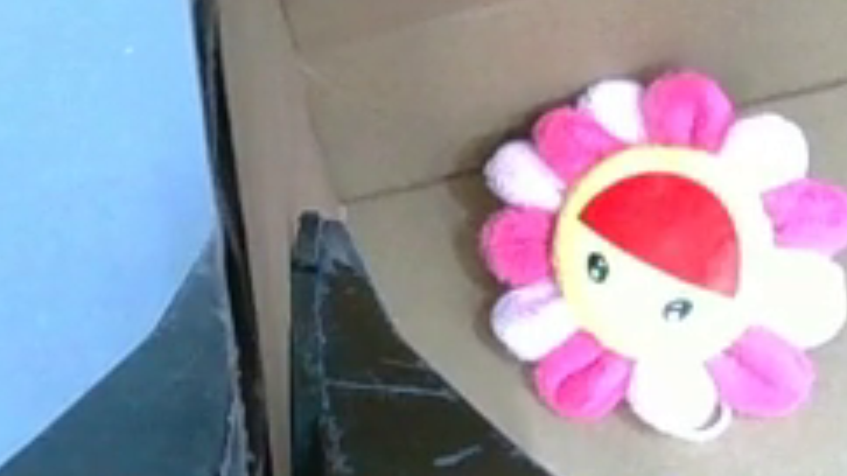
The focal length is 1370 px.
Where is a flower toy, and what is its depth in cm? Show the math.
Position in the image: (666, 243)
Endpoints: (481, 237), (840, 271)
Apparent span = sqrt((840 - 481)**2 + (271 - 237)**2) = 361 px
Physical span ~ 6.4 cm
Distance from the camera = focal length * physical span / apparent span = 1370 * 6.4 / 361 = 24.3 cm
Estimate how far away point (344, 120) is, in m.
0.26
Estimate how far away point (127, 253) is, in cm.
28.9
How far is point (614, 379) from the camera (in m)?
0.25
